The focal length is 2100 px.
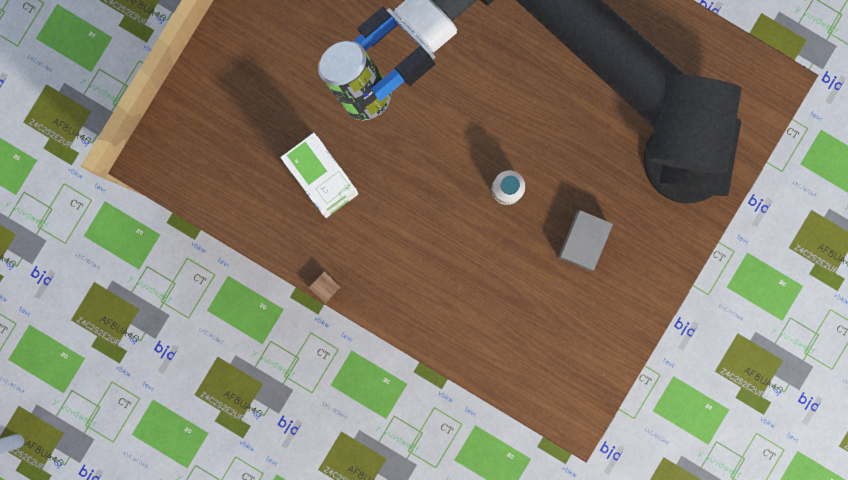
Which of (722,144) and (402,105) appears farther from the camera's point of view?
(402,105)

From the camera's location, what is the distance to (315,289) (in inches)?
131.84

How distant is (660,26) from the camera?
3.403 metres

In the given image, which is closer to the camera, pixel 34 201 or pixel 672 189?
pixel 672 189

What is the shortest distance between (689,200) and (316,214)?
1.969 feet

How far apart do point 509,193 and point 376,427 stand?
1013 millimetres

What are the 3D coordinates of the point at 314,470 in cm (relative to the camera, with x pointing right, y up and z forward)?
(-21.7, -45.6, 415.4)

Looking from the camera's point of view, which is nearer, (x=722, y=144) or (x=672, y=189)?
(x=722, y=144)

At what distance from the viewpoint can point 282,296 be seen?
4165 mm

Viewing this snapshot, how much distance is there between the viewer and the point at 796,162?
417.9 centimetres

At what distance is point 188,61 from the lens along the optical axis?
3397 millimetres

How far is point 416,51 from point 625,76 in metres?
0.317

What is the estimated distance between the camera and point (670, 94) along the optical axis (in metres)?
2.837

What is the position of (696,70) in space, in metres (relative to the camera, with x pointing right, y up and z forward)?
(0.442, 0.275, 3.400)

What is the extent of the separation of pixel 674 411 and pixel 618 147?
92.7 centimetres

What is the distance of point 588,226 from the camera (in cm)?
332.1

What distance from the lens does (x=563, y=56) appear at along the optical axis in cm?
340.0

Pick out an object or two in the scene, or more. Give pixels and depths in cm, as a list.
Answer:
- block [585, 241]: 332.1 cm
- bottle [508, 187]: 327.6 cm
